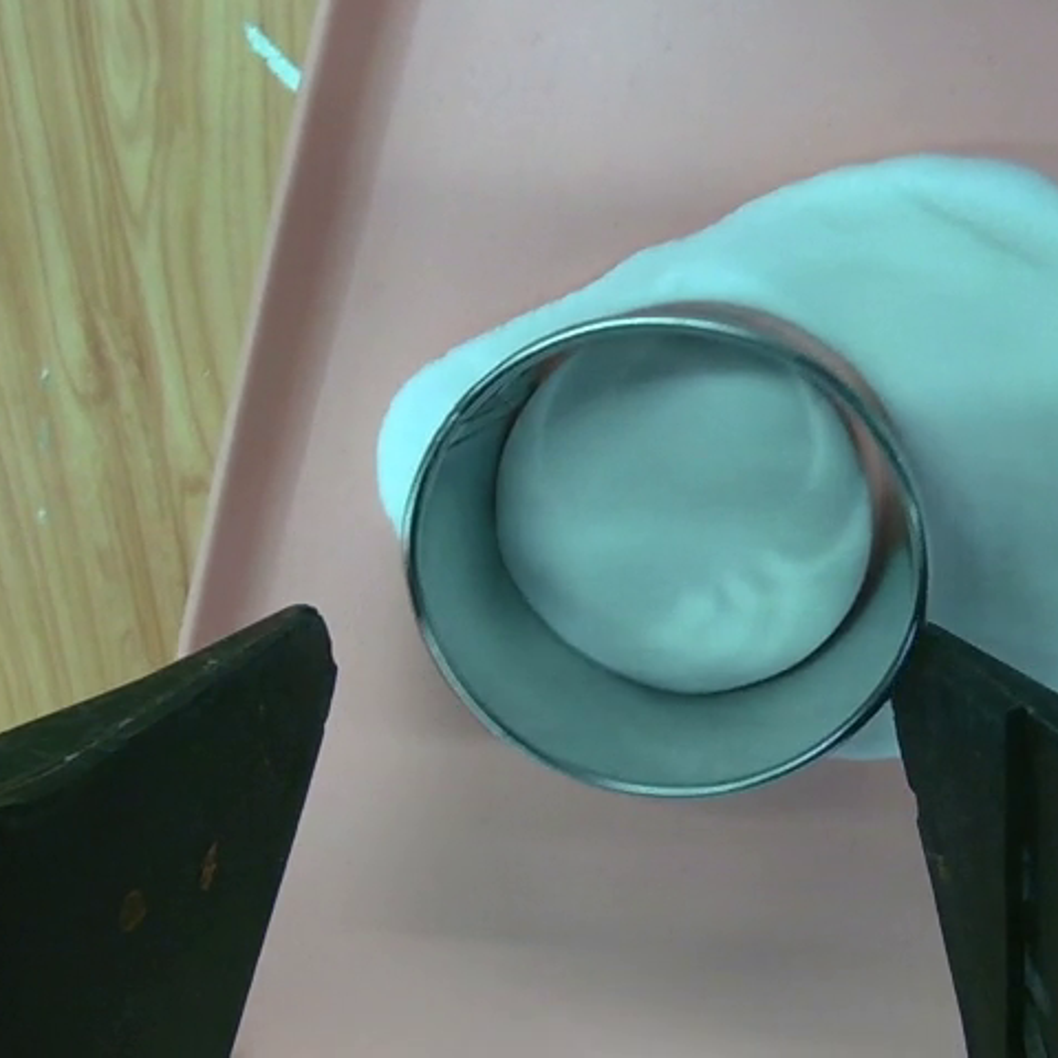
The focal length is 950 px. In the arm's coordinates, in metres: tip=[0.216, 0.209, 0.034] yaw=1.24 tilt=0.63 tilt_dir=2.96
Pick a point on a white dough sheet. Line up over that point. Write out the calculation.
White dough sheet: at (955, 274)
Going straight down, the gripper lands at: (610, 630)
Offset right in the picture: about 0.051 m
Offset up in the picture: about 0.055 m
Picture right, in the arm's axes = (cos(yaw), sin(yaw)) = (cos(1.24), sin(1.24)) = (0.325, 0.946)
Picture up, in the arm's axes = (-sin(yaw), cos(yaw)) = (-0.946, 0.325)
Move = offset right * picture right + offset up * picture up = 0.051 * (0.325, 0.946) + 0.055 * (-0.946, 0.325) = (-0.035, 0.066) m
Target = tip + move = (0.216, 0.209) + (-0.035, 0.066) = (0.181, 0.275) m
Length of the move = sqrt((-0.035)^2 + 0.066^2) = 0.075 m
Lined up before moving (within 0.02 m)? 0.075 >= 0.02, so no
